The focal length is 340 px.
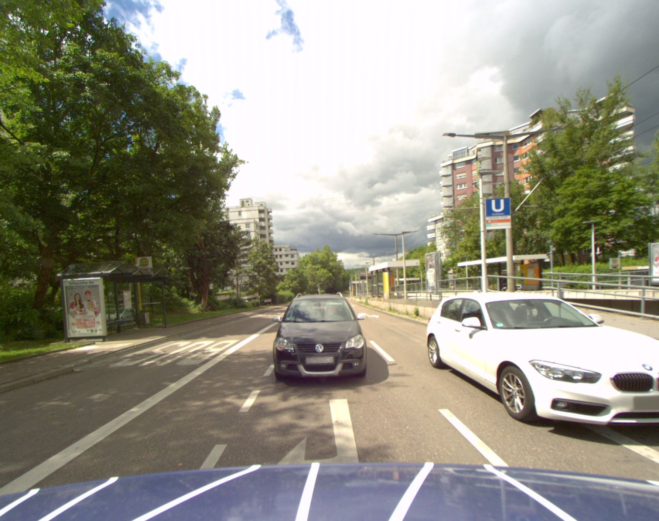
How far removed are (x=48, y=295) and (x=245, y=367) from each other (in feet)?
52.7

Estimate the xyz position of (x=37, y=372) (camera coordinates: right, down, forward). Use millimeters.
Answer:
(-6529, 2502, 6999)

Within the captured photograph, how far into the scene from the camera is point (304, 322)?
7212 mm

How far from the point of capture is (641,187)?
40.2 metres

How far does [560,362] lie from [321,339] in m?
3.29

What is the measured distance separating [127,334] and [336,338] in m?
12.8

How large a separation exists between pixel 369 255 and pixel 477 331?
74.3m

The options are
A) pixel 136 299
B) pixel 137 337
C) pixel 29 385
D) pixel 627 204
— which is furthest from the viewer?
pixel 627 204

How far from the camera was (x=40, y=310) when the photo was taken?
1497 centimetres

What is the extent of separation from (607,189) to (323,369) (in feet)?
163

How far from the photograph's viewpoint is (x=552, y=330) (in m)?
4.79

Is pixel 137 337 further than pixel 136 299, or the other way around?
pixel 136 299

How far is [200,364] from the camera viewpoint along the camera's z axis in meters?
7.91

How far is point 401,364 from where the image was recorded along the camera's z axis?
7.34 metres

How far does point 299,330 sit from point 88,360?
631 cm

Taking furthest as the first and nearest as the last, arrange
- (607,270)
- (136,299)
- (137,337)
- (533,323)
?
(607,270), (136,299), (137,337), (533,323)

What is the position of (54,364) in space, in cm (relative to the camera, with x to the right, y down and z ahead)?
(-680, 258, 780)

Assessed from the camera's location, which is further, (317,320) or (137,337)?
(137,337)

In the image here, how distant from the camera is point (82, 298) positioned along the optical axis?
10964 mm

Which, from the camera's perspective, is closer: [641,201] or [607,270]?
[607,270]

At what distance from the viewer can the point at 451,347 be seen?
216 inches

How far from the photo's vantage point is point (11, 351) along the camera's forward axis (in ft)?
35.3

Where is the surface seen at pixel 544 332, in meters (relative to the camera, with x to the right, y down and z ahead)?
(3.07, 1.05, 4.87)
